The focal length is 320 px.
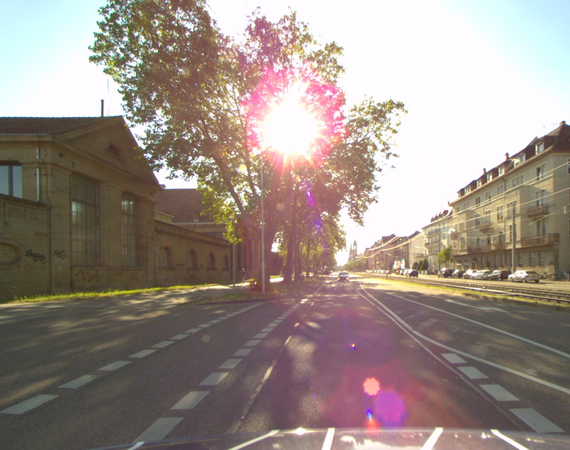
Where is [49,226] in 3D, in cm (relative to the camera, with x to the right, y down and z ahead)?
(-1141, 24, 1791)

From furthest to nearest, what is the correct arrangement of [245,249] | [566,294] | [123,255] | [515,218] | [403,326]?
[245,249] → [515,218] → [123,255] → [566,294] → [403,326]

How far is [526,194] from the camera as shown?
39.1 m

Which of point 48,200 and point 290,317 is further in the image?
point 48,200

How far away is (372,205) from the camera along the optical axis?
36787mm

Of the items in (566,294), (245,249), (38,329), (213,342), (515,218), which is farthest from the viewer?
(245,249)

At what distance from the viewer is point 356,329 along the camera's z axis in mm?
7830

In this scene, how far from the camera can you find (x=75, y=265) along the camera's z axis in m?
19.6

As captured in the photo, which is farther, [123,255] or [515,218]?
[515,218]

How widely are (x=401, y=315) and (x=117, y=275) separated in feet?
62.6

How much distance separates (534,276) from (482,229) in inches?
799

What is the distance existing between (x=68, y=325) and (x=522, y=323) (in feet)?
41.1

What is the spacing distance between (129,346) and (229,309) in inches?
247

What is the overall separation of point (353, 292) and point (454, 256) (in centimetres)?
5916

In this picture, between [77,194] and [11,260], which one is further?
[77,194]

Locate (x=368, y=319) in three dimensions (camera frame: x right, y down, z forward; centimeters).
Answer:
(262, 291, 921)

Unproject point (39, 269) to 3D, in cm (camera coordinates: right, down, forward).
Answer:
(-1156, 232, 1717)

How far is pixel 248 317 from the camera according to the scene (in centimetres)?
1115

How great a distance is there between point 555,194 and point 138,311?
43818 mm

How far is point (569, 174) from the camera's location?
112ft

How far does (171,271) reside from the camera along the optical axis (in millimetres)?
29522

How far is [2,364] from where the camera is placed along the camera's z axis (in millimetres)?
5985

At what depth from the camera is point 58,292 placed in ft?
58.4
